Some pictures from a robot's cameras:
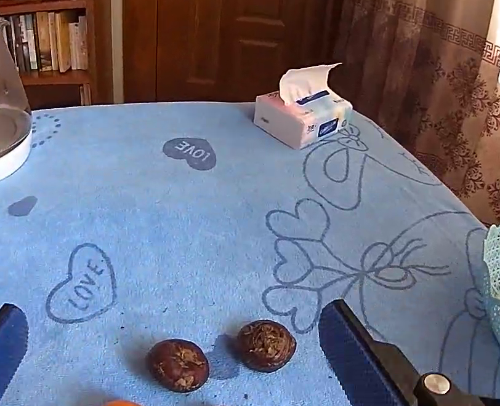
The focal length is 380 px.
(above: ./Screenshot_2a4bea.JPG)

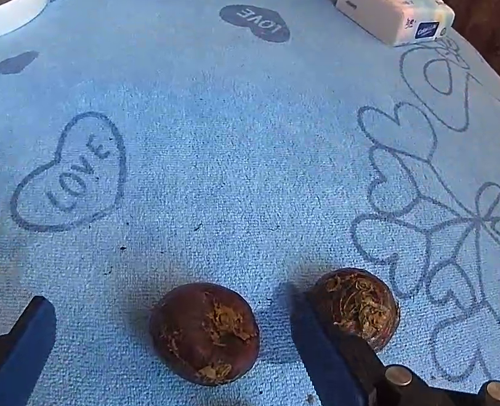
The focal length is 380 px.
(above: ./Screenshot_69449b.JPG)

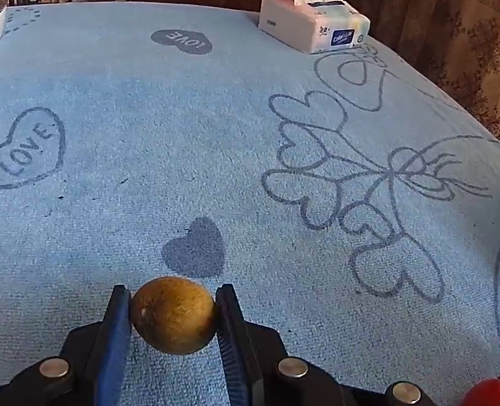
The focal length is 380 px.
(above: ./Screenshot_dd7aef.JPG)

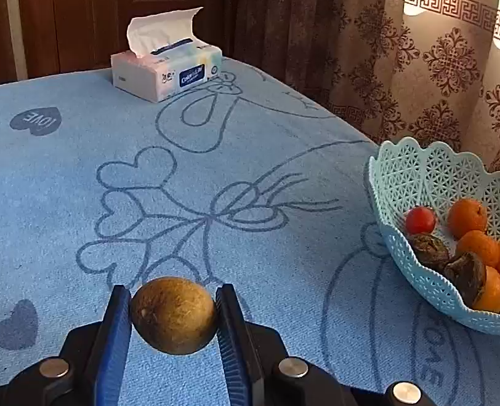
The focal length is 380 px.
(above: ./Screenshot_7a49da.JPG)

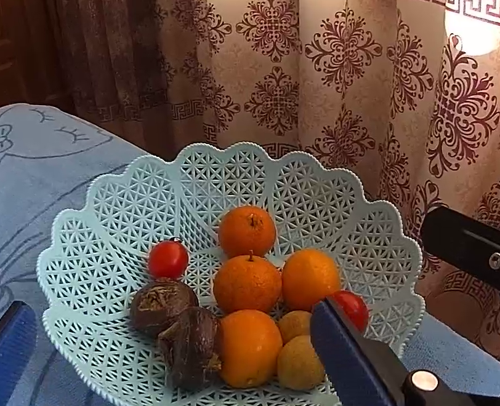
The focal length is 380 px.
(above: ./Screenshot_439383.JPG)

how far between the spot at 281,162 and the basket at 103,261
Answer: approx. 5.8 inches
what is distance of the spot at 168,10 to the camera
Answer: approx. 33.1 inches
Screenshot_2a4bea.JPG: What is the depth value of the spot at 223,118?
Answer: approx. 21.5 inches
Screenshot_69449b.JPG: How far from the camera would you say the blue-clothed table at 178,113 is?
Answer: approx. 8.7 inches
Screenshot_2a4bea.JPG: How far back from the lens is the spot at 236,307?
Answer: approx. 11.6 inches
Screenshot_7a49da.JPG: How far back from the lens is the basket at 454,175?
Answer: approx. 13.3 inches
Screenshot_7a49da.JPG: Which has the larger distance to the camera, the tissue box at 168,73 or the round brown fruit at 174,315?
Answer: the tissue box
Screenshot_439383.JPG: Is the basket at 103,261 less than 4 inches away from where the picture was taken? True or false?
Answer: false
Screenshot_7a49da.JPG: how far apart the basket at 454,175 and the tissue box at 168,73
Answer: approx. 13.4 inches
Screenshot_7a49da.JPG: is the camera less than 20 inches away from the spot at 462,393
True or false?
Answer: true
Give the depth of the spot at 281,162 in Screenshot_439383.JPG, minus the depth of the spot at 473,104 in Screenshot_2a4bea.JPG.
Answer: -20.8 inches
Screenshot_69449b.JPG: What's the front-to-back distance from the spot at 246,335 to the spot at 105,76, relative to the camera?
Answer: approx. 3.9 inches
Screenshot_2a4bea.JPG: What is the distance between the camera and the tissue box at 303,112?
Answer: approx. 19.5 inches
